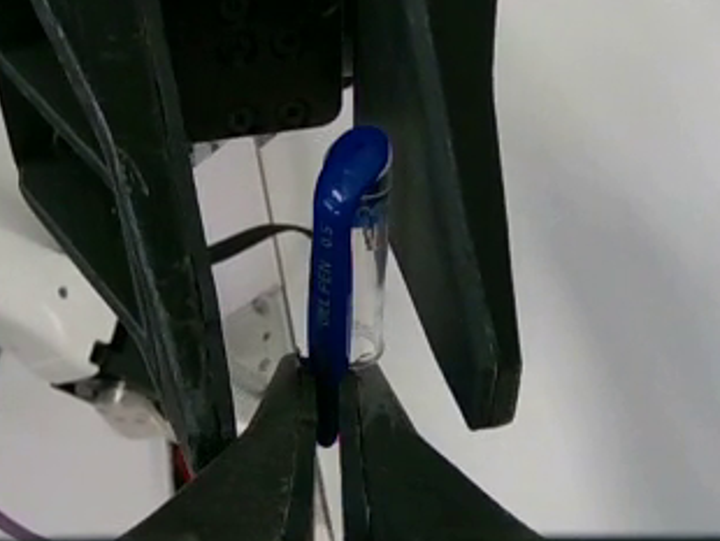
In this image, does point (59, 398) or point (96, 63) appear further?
point (59, 398)

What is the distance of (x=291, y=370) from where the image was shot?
0.136 metres

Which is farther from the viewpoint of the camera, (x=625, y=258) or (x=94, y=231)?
(x=625, y=258)

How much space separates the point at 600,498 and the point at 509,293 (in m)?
0.395

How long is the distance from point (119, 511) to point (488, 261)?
64.4 centimetres

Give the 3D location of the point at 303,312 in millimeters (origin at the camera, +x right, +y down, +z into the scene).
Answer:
(-42, 31, 680)

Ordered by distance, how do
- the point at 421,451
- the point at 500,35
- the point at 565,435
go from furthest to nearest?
the point at 500,35 > the point at 565,435 > the point at 421,451

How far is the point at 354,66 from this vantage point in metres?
0.164

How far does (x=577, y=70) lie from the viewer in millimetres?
631

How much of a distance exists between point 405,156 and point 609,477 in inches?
15.31

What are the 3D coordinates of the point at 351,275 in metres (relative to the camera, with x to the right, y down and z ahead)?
(-0.001, 0.001, 0.125)

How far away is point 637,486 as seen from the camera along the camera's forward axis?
0.471 metres

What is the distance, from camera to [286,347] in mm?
669

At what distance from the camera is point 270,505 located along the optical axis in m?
0.087

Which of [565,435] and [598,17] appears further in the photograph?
[598,17]

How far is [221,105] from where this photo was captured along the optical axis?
0.552ft

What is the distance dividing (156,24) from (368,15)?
0.042 meters

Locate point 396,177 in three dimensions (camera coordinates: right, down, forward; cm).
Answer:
(0.6, -1.5, 14.3)

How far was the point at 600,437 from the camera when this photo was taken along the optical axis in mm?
496

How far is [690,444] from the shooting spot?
464mm

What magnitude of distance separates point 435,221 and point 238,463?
1.73 inches

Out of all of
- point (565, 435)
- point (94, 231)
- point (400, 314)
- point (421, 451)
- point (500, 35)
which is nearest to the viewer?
point (421, 451)

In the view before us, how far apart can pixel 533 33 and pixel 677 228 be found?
0.717 ft
